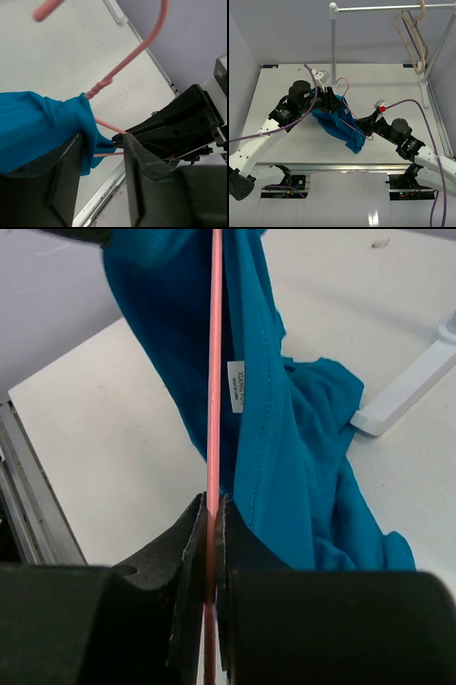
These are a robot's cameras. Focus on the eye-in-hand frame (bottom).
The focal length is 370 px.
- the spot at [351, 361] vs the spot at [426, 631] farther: the spot at [351, 361]
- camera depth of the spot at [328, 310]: 56.2 centimeters
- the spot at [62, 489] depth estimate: 48.7 centimeters
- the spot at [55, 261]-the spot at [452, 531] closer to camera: the spot at [452, 531]
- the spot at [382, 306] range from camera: 53.4 centimeters
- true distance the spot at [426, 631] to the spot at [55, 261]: 76.6 centimeters
